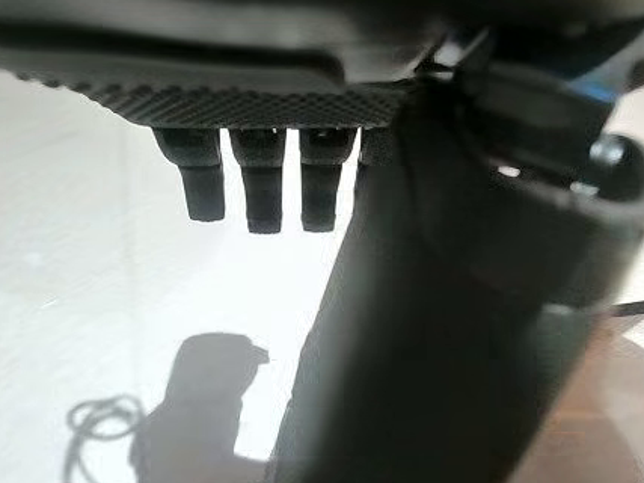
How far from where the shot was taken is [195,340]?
2.000 feet

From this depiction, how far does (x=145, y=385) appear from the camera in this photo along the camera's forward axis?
0.58m

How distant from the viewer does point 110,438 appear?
54.6 centimetres

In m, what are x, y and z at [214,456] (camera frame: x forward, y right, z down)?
(0.562, -0.122, 0.244)

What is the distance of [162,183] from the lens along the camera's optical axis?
27.10 inches

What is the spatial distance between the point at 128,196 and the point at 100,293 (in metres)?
0.14

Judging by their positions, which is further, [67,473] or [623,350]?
[623,350]

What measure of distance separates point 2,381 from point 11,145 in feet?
1.04

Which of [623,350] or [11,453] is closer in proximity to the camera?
[11,453]

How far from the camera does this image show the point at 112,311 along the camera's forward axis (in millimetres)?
601

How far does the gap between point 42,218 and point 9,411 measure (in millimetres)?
236

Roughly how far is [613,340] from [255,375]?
0.53 meters

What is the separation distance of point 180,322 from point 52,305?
152 millimetres

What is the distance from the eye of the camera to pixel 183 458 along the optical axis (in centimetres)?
55.5

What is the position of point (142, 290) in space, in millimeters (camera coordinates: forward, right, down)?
(620, -228, 62)

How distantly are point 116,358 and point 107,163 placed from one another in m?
0.27

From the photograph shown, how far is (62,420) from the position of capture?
0.54 m

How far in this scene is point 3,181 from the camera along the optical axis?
63.5 cm

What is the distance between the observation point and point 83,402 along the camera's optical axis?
554mm

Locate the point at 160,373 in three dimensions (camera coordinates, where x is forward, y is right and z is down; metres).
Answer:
(0.585, -0.193, 0.157)
